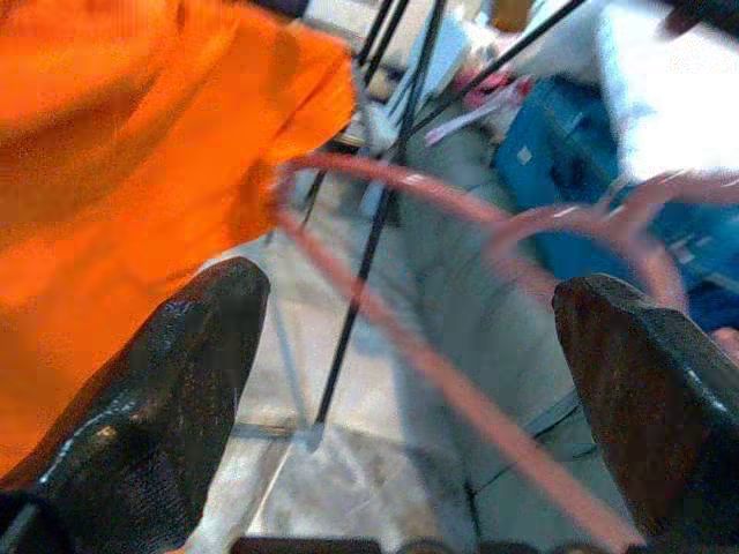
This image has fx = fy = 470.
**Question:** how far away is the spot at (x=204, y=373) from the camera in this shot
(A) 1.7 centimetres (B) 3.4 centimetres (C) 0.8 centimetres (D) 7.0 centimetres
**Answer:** (D) 7.0 centimetres

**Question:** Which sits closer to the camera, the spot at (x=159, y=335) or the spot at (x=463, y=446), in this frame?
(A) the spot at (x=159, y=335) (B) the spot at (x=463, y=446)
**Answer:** (A) the spot at (x=159, y=335)

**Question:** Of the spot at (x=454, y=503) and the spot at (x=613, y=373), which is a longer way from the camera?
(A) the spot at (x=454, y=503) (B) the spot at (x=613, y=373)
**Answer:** (A) the spot at (x=454, y=503)

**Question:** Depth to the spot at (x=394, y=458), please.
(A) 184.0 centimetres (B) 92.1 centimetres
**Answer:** (B) 92.1 centimetres

